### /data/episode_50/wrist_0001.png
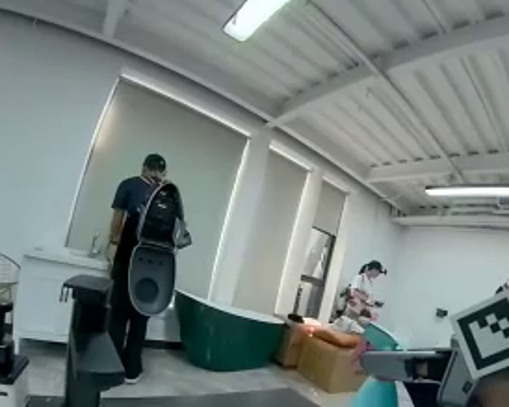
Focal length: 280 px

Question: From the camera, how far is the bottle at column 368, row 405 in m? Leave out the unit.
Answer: 0.26

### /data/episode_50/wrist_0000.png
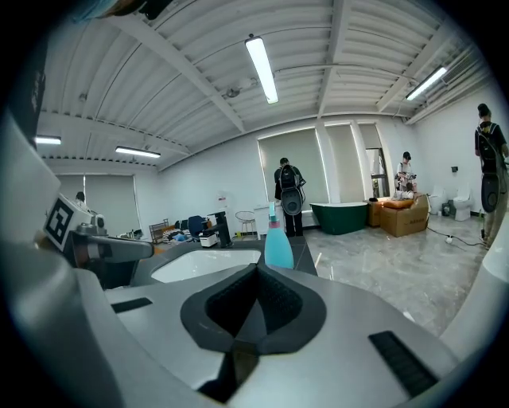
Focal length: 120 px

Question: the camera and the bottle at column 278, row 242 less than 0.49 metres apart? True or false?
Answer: True

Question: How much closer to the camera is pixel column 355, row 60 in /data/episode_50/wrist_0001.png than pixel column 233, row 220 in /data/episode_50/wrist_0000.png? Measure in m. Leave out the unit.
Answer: 0.97

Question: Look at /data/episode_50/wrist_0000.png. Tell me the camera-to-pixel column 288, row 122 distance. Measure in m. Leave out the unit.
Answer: 2.82

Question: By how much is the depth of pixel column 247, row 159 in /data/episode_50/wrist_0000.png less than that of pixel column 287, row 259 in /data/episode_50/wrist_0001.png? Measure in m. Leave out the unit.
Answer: 0.62

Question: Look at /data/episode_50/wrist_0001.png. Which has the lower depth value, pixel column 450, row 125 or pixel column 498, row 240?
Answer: pixel column 450, row 125

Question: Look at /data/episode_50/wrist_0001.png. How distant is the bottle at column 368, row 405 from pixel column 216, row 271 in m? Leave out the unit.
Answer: 3.08

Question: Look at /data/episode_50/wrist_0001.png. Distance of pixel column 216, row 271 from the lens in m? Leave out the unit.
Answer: 3.23

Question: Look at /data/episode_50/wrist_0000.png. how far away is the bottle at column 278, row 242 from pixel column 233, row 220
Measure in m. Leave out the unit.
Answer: 3.19

